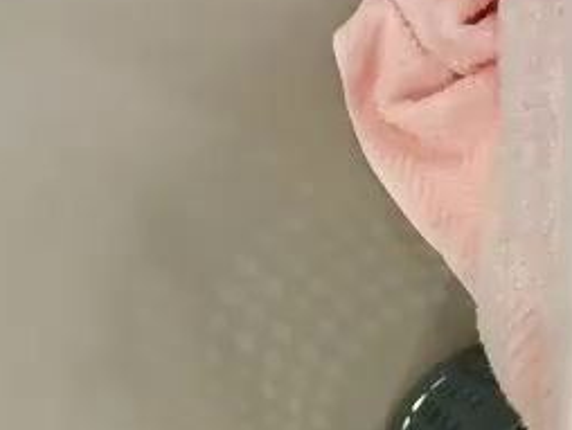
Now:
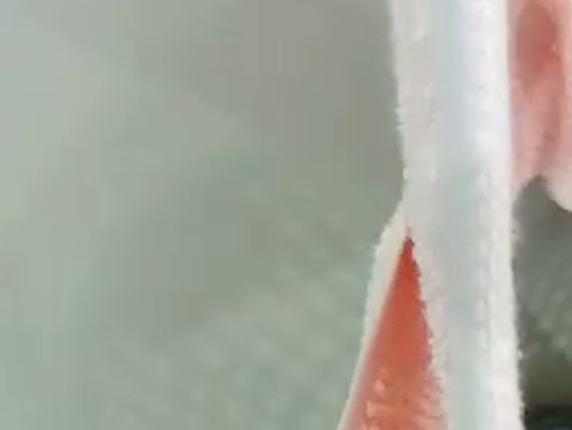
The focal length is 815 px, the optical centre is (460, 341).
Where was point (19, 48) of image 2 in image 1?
[78, 26]
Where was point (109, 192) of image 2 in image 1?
[150, 152]
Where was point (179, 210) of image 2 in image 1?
[208, 169]
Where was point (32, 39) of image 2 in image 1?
[90, 20]
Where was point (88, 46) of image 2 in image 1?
[139, 29]
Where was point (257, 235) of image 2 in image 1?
[272, 192]
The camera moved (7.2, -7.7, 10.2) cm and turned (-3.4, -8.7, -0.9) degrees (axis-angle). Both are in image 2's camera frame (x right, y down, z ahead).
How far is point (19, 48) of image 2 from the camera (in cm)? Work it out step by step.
Same point in image 1: (78, 26)
Lens distortion: too large to triangulate
Depth by eye ≈ 39.4 cm
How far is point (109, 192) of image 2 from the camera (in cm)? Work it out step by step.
Same point in image 1: (150, 152)
Lens distortion: too large to triangulate
Depth by eye ≈ 43.0 cm
